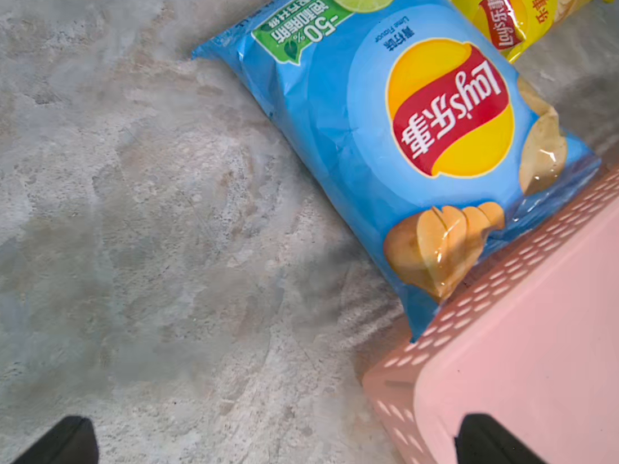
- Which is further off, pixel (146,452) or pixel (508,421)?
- pixel (508,421)
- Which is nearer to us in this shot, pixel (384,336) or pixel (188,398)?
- pixel (188,398)
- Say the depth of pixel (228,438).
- 7.8 in
